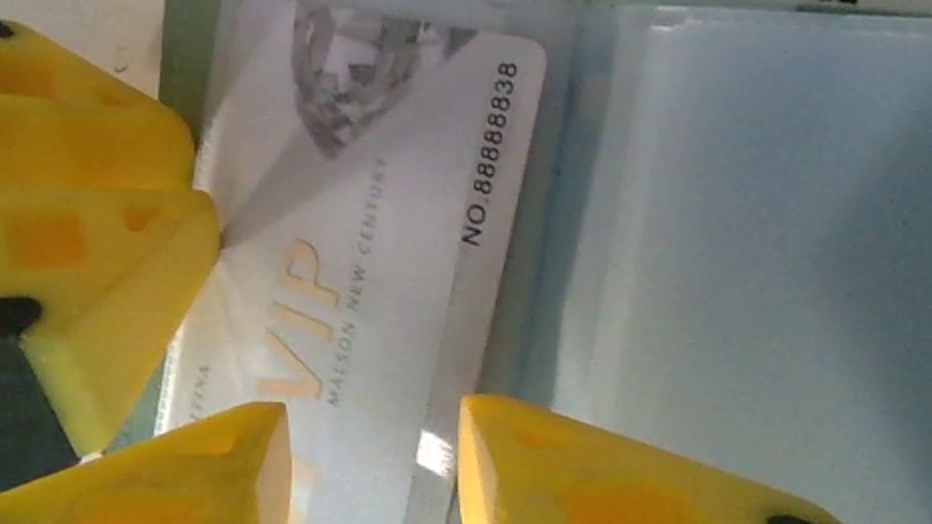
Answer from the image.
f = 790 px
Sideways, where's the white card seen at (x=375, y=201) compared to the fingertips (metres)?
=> It's 0.001 m to the right.
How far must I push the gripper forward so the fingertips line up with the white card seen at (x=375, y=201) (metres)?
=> Approximately 0.032 m.
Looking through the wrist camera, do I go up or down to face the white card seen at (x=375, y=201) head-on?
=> Up, in the image.
